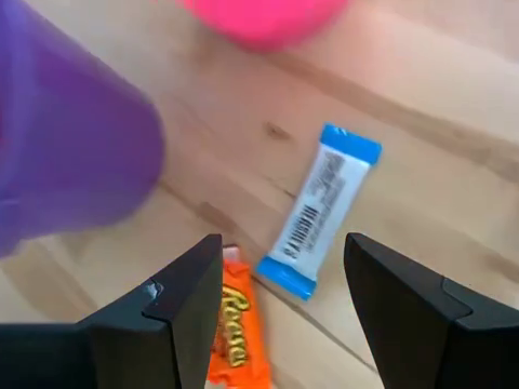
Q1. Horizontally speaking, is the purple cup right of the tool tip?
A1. No.

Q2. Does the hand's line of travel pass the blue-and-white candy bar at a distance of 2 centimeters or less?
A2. No.

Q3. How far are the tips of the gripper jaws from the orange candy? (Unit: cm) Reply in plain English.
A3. The orange candy is located 10.8 centimeters from the end effector's fingertips.

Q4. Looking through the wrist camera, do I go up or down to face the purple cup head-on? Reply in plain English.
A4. For the fingers to point right at the purple cup, the wrist-cam view says move up.

